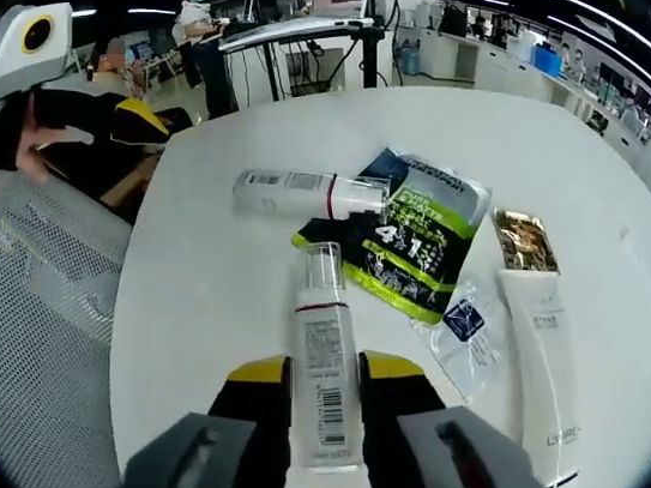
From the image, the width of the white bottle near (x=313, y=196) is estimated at 3.1 cm.
